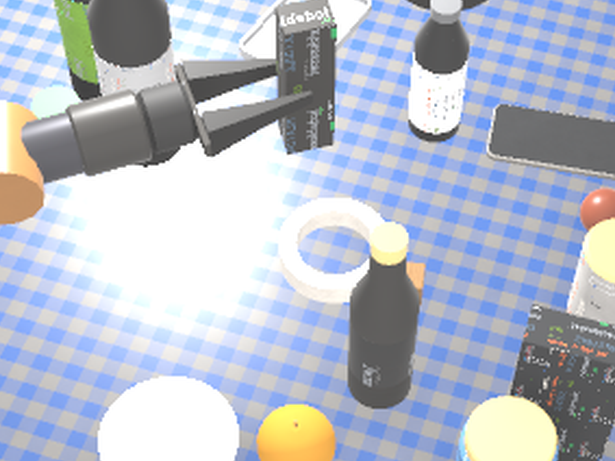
Tell me the distance from the camera to the bowl at (168, 440). Answer in a sentence.
Answer: The distance between the lens and the bowl at (168, 440) is 1.29 metres.
Which sits closer to the camera, the surface at (444, 216) or the bottle at (383, 322), in this frame? Answer in a sentence.
Answer: In this photo, of the surface at (444, 216) and the bottle at (383, 322), the one closer to the camera is the bottle at (383, 322).
Between the surface at (490, 422) and the surface at (529, 44), what's closest to the camera? Answer in a sentence.
Answer: Between the surface at (490, 422) and the surface at (529, 44), the lens is nearest to the surface at (490, 422).
does the surface at (168, 307) sit further than 0.8 metres away from the lens
Yes or no?
Answer: Yes.
From this vantage point, how far off is the surface at (133, 422)? Answer in a sentence.
Answer: Seen from the camera, the surface at (133, 422) lies at a depth of 1.29 metres.
need distance the bowl at (168, 440) to the bottle at (383, 322)
Answer in a sentence.
Answer: Between the bowl at (168, 440) and the bottle at (383, 322), the distance is 0.24 metres.
